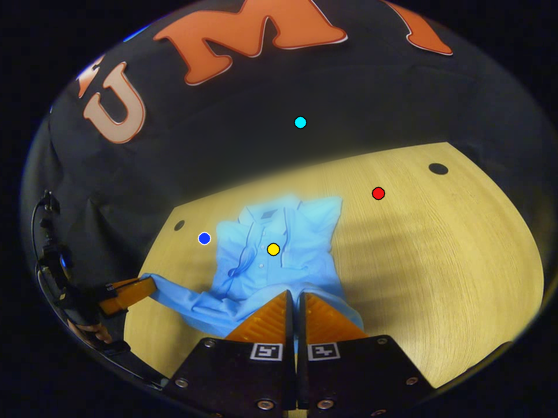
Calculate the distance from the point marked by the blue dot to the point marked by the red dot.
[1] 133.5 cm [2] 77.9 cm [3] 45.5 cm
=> 3
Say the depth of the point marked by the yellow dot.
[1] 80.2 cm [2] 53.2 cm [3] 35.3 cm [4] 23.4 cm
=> 3
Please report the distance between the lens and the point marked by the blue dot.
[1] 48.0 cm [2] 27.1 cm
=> 1
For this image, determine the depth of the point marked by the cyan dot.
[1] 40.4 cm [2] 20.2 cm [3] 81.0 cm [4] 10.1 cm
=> 1
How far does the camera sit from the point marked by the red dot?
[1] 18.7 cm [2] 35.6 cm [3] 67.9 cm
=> 2
